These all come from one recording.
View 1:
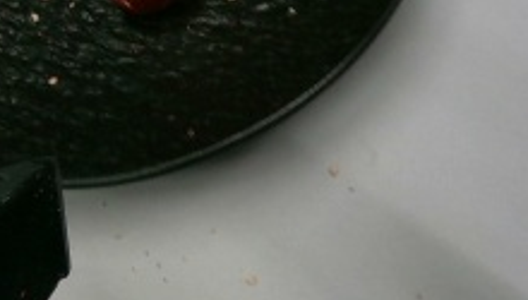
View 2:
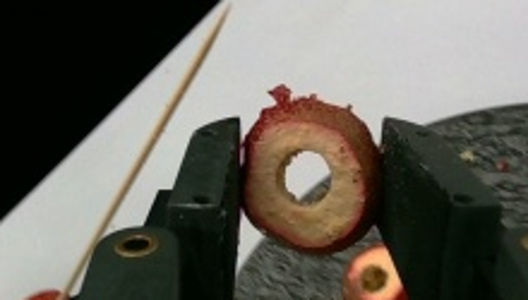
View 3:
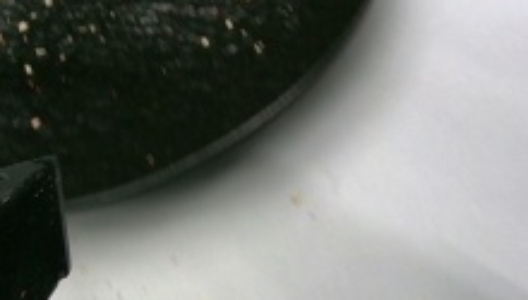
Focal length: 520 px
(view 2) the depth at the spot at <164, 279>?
It's roughly 0.064 metres from the lens.

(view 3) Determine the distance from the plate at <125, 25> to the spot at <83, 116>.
Roughly 0.048 metres in a straight line.

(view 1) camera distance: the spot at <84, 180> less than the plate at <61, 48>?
Yes

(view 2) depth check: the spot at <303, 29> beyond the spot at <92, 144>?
No

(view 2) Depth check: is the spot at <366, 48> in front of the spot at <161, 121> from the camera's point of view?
Yes

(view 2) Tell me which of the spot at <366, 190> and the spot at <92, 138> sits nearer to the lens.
The spot at <366, 190>, by the look of it.

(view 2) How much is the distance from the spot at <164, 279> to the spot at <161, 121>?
It comes to 0.380 metres.

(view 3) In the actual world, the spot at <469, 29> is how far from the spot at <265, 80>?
Just about 0.073 metres.

